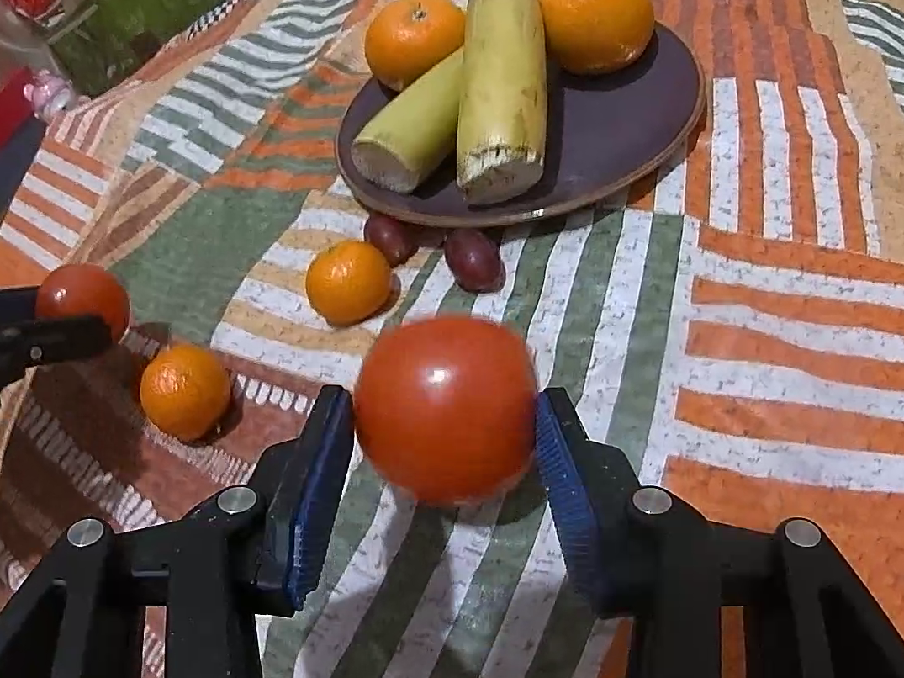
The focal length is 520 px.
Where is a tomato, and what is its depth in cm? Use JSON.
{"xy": [446, 389], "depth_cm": 11.3}
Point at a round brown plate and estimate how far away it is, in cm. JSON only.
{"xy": [615, 127], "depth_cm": 22.6}
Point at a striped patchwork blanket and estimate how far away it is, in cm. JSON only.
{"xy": [830, 316], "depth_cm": 14.6}
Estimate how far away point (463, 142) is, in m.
0.199
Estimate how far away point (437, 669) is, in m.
0.109
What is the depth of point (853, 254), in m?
0.155
